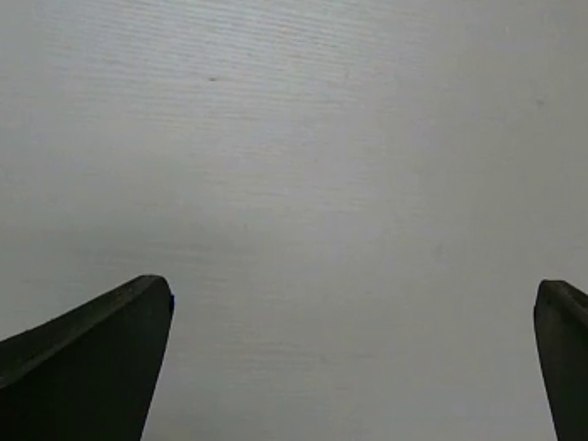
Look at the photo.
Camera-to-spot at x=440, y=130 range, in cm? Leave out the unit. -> 41.3
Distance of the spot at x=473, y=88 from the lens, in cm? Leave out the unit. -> 41.6
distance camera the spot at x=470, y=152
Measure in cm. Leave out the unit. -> 41.8
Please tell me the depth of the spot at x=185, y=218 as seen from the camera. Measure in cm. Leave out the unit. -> 38.5
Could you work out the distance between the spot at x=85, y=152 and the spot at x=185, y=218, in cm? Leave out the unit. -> 6.3
